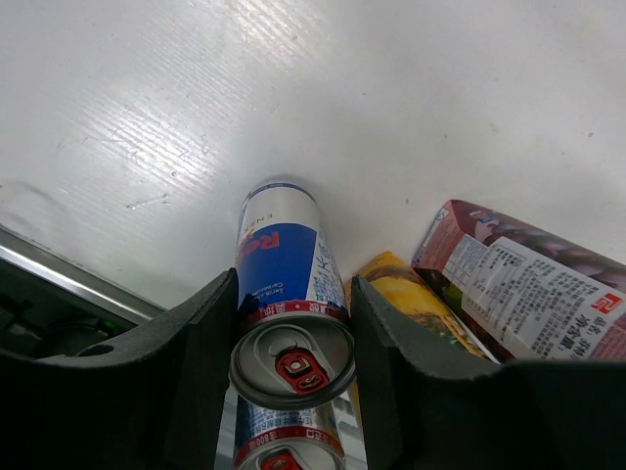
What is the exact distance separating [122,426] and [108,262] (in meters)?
0.230

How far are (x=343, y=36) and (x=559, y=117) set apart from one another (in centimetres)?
16.4

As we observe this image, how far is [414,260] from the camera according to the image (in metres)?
0.288

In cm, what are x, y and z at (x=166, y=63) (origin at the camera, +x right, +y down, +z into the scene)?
(-8.5, -10.3, 22.4)

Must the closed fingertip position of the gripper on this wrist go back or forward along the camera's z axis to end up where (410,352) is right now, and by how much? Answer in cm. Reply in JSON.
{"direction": "back", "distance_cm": 7.4}

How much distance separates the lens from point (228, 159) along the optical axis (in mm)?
248

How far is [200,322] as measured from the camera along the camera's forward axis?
0.309 feet

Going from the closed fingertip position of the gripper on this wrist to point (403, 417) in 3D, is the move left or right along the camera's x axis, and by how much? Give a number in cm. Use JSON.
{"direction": "right", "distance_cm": 2.1}

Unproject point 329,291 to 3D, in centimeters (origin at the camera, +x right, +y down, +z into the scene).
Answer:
(0.6, 2.0, 14.2)

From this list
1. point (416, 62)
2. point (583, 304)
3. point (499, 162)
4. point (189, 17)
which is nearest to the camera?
point (583, 304)

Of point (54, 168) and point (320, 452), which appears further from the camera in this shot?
point (54, 168)

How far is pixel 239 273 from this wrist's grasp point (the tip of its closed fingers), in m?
0.029

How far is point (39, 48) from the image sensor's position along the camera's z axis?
21.3cm

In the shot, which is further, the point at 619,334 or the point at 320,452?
the point at 320,452

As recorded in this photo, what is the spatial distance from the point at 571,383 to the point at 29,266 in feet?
0.993

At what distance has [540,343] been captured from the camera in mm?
166

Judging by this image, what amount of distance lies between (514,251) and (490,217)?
4.5cm

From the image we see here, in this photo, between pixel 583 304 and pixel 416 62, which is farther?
pixel 416 62

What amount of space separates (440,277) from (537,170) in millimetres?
115

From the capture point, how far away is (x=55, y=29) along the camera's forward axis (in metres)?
0.211

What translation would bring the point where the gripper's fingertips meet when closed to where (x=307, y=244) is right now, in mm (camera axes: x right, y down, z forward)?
(4, -15, 18)

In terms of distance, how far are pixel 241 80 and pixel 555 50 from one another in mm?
208

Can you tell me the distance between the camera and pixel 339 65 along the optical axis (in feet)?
0.778

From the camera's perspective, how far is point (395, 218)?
0.278 meters

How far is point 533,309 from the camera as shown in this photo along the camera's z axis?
17.5 centimetres

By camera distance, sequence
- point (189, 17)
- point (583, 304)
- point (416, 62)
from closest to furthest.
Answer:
point (583, 304), point (189, 17), point (416, 62)

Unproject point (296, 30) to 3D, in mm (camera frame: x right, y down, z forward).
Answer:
(-9, -124, 227)
